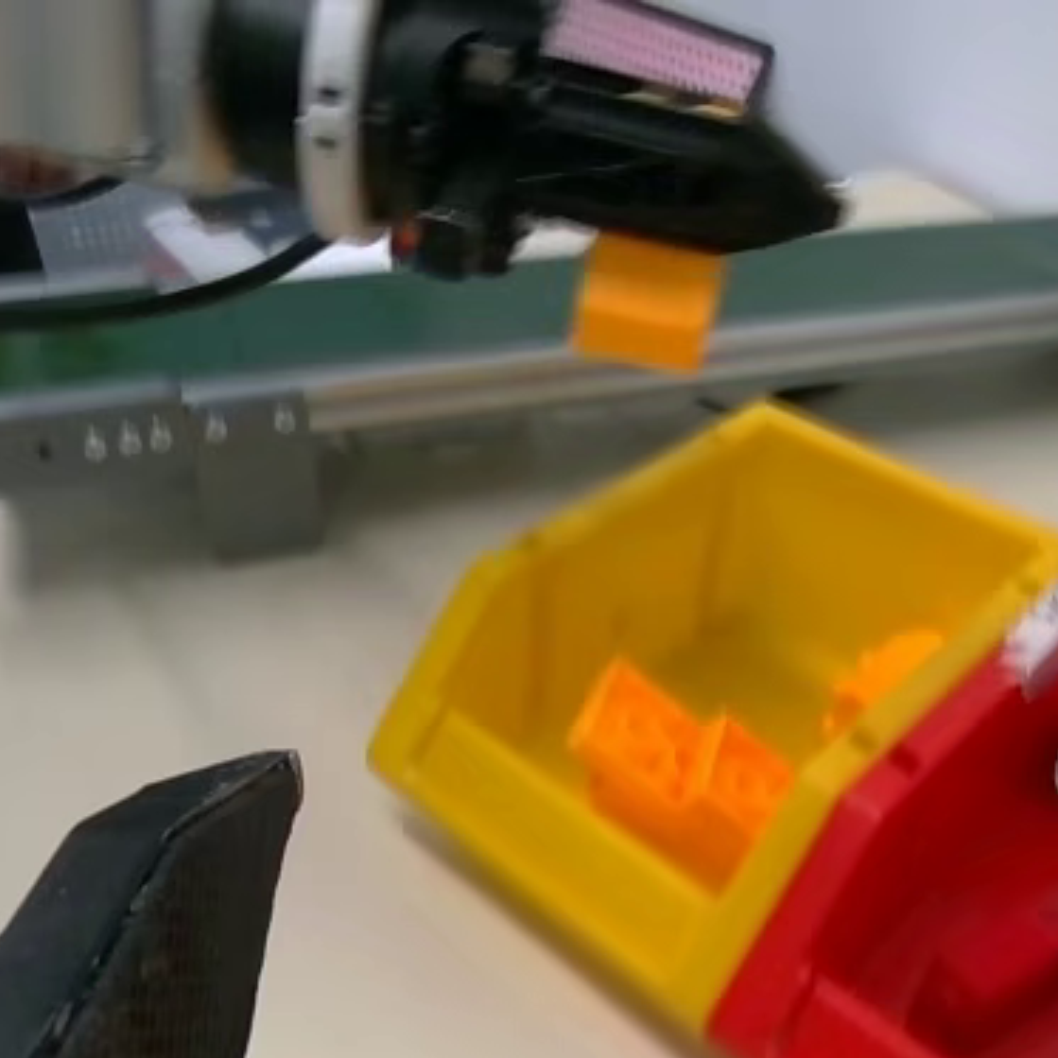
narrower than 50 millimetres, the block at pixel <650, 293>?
Yes

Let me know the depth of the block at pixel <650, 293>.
Its depth is about 23.6 centimetres.

